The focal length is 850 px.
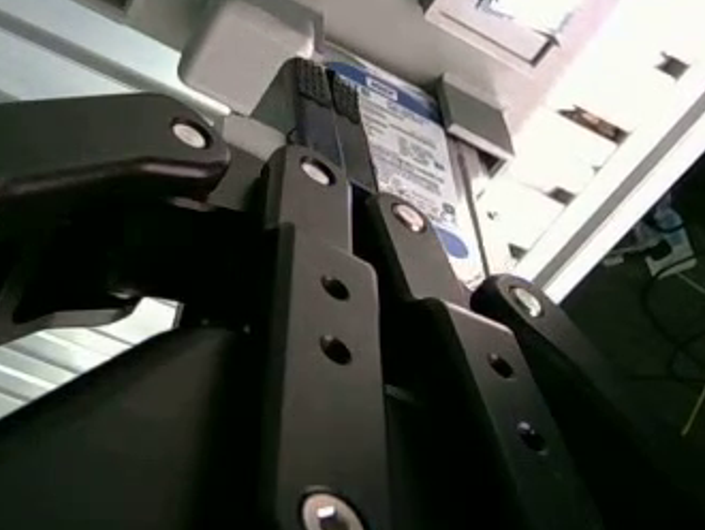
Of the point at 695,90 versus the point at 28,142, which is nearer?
the point at 28,142

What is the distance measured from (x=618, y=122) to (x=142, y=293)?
0.335 metres

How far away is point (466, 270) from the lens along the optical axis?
0.920 ft

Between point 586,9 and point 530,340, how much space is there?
274mm

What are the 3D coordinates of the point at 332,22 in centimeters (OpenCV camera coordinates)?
(-0.9, -10.4, 35.5)

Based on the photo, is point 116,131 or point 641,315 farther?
point 641,315

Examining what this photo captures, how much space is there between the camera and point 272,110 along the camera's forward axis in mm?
153

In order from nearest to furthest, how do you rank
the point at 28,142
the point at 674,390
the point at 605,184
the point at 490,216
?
the point at 28,142, the point at 490,216, the point at 605,184, the point at 674,390

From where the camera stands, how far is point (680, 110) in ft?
1.308

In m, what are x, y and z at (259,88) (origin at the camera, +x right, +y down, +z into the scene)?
(-0.025, -0.047, 0.221)

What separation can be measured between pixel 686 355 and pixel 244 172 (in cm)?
165.9

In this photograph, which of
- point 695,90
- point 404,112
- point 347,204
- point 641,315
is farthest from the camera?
point 641,315

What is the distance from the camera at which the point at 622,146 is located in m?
0.411

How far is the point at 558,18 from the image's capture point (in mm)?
345

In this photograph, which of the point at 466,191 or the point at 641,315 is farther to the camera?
the point at 641,315

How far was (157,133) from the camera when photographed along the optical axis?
0.359 feet

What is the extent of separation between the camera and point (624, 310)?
157.6 centimetres

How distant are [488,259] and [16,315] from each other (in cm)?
21.5

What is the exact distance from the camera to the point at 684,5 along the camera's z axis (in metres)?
0.365

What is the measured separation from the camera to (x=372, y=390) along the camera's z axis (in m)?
0.086

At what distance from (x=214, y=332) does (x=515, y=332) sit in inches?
1.83

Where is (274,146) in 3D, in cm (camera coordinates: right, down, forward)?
(-1.3, -2.0, 13.9)

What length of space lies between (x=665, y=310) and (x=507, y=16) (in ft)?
4.379
